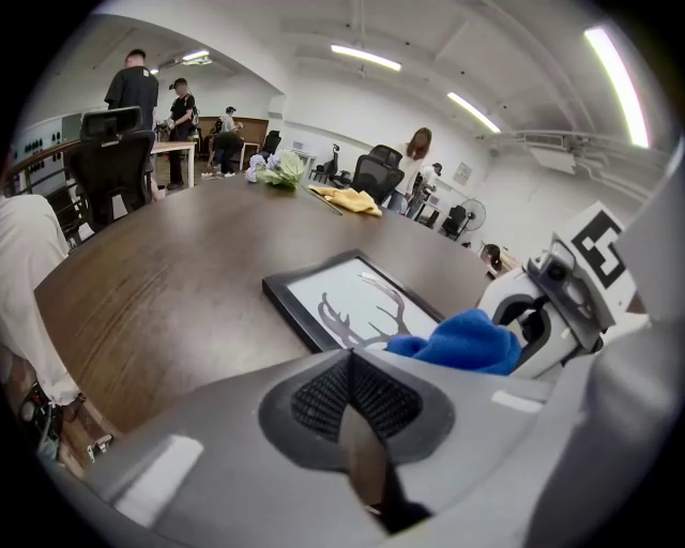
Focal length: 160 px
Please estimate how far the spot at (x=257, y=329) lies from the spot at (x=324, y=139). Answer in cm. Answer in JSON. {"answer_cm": 454.5}
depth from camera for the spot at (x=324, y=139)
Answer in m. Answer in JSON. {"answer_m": 3.234}
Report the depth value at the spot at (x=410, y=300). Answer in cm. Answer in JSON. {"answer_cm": 20.7}
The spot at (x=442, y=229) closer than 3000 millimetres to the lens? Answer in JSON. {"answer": false}
